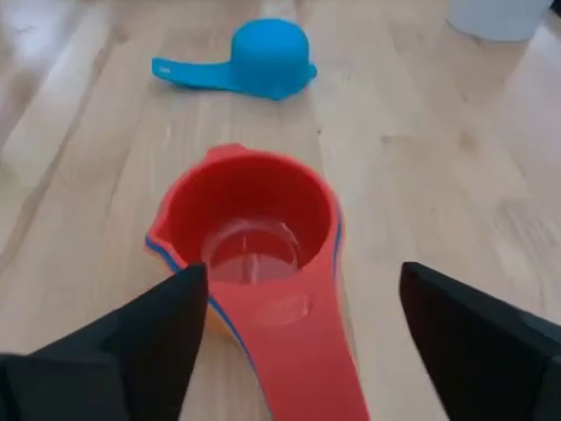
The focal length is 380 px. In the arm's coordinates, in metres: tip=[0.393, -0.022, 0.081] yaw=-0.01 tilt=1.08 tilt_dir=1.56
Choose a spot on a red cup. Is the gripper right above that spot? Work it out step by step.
Red cup: at (246, 228)
Going straight down, the gripper lands at: (295, 325)
Error right in the image ≈ -0.022 m
Error up in the image ≈ 0.070 m
Image right, in the arm's axes = (cos(yaw), sin(yaw)) = (cos(-0.01), sin(-0.01)) = (1.000, -0.010)
Image up, in the arm's axes = (-sin(yaw), cos(yaw)) = (0.010, 1.000)
Move = error right × image right + error up × image up = -0.022 × (1.000, -0.010) + 0.070 × (0.010, 1.000) = (-0.021, 0.070) m
Goal = tip + move = (0.393, -0.022) + (-0.021, 0.070) = (0.372, 0.048) m
Distance to move = √((-0.021)² + 0.070²) = 0.073 m
Lined up (within 0.02 m)? 0.073 ≥ 0.02, so no
